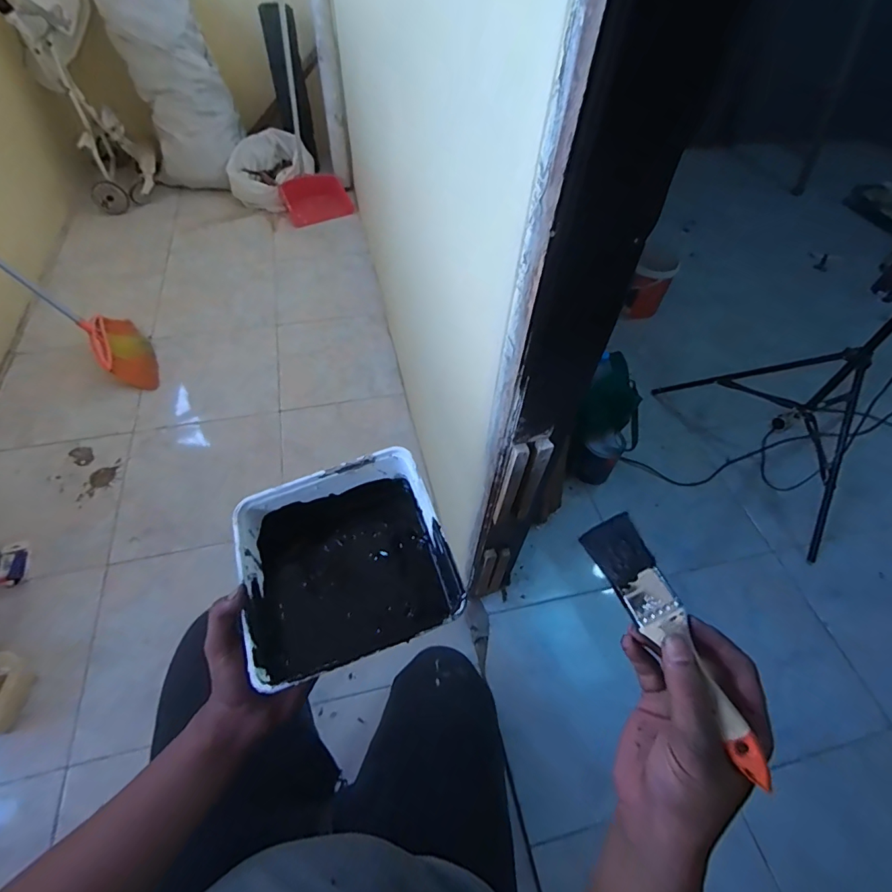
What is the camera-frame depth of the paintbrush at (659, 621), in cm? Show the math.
Edges: (600, 523), (764, 790)
Real size across the view ≈ 21.7 cm
Apparent size = √((764 − 600)² + (790 − 523)²) = 313 px
Focal length ≈ 460 px
Distance = focal length × real size / apparent size = 460 × 21.7 / 313 = 31.9 cm
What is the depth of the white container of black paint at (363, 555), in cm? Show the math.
Edges: (242, 634), (451, 553)
Real size across the view ≈ 23.1 cm
Apparent size = √((451 − 242)² + (634 − 553)²) = 224 px
Distance = focal length × real size / apparent size = 460 × 23.1 / 224 = 47.4 cm
